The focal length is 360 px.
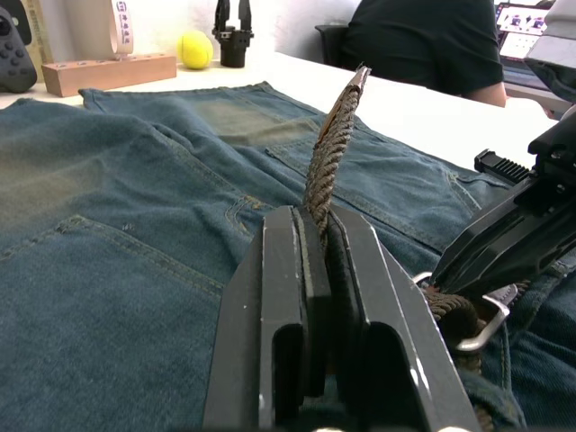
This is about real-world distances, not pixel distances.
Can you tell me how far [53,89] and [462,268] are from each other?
20.20 inches

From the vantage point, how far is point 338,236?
0.242ft

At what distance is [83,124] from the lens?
1.023 feet

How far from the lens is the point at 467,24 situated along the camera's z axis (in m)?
0.83

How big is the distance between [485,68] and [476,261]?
2.834 ft

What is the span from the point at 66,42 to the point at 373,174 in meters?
0.49

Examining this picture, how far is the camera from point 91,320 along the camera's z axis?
0.16 meters

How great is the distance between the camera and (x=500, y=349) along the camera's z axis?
16.4 cm

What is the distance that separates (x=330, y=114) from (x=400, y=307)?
0.189 ft

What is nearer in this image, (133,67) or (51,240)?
(51,240)

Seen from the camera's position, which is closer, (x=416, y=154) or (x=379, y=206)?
(x=379, y=206)

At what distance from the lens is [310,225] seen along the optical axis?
77mm

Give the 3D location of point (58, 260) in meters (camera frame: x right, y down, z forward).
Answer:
(-0.127, 0.026, 0.195)

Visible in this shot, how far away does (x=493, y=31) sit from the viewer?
2.725ft

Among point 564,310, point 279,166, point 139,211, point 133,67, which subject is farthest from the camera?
point 133,67

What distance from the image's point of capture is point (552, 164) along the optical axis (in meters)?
0.16

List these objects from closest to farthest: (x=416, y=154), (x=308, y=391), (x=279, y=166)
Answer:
(x=308, y=391) → (x=279, y=166) → (x=416, y=154)

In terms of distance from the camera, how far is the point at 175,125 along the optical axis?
363 millimetres

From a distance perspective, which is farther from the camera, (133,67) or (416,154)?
(133,67)

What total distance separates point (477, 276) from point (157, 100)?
419 millimetres

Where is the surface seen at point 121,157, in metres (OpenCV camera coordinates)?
(-0.135, -0.047, 0.290)

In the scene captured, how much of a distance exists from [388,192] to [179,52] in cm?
52.6

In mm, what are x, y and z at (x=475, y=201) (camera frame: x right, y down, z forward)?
(160, -11, 294)
